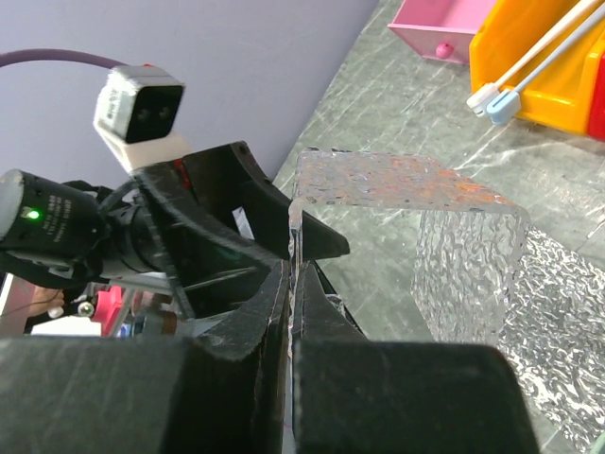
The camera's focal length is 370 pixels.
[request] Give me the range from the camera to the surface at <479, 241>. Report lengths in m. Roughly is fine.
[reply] About 0.15 metres
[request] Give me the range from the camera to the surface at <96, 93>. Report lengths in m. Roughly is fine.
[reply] About 0.59 metres
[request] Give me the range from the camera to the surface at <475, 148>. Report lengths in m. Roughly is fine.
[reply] About 0.41 metres
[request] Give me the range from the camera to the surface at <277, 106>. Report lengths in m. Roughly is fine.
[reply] About 0.71 metres
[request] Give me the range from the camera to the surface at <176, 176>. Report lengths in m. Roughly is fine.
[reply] About 0.22 metres
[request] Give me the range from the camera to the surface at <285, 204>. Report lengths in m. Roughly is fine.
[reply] About 0.27 metres
